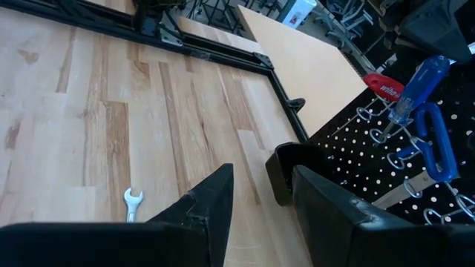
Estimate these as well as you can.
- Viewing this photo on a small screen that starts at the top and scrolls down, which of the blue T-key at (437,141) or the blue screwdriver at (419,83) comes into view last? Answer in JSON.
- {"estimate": "the blue T-key"}
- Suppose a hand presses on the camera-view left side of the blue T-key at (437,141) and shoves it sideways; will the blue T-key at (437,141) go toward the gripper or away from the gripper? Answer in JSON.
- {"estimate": "away from the gripper"}
